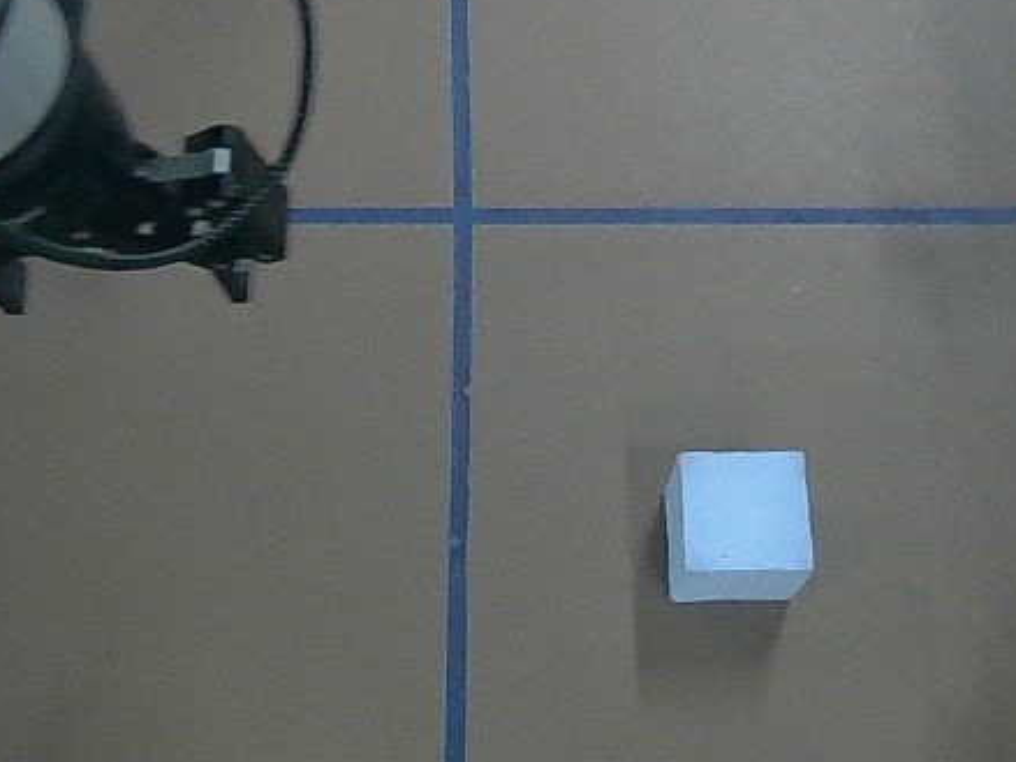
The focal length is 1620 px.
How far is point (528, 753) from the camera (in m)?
0.794
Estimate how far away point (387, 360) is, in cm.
86.6
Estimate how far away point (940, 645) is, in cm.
81.8
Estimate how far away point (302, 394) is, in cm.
86.2
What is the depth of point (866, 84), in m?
0.934
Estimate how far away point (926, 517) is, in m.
0.842
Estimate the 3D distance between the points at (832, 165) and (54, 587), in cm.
48.2
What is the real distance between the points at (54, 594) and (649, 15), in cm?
46.8
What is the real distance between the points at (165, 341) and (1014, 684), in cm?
47.4
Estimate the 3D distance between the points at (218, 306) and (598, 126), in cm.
23.8
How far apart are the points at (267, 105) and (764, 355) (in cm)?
31.6
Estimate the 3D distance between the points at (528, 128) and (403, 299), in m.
0.127
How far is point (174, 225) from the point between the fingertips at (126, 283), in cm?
7.7
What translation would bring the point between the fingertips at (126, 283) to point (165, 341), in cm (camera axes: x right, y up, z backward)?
-2.9, -1.4, -22.0
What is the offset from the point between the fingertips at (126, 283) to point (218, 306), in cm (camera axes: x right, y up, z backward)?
-0.3, 0.5, -23.1
